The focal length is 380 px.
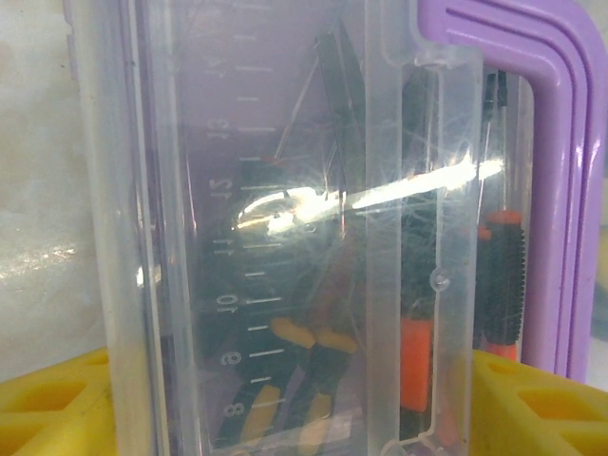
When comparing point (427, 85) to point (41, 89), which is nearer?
point (427, 85)

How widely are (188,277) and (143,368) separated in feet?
0.061

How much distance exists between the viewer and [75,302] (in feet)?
0.551

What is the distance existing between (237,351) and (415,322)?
41mm

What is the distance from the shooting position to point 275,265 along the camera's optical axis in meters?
0.077

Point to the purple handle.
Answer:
(560, 142)

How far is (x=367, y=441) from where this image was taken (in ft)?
0.275

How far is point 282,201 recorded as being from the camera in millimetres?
80

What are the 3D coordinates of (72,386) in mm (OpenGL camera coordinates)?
(-43, -30, -70)

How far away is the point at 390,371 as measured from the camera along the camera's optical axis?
85mm

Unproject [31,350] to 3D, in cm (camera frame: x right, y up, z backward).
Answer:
(-11.7, -5.2, -16.3)

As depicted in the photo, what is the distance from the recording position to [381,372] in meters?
0.084

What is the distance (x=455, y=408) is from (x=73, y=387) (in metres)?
0.082

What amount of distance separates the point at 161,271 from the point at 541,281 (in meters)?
0.093

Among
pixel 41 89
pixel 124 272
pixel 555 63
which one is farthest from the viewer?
pixel 41 89

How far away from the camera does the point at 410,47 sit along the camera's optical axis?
7.8cm

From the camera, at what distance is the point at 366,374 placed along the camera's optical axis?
84mm

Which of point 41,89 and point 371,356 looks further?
point 41,89
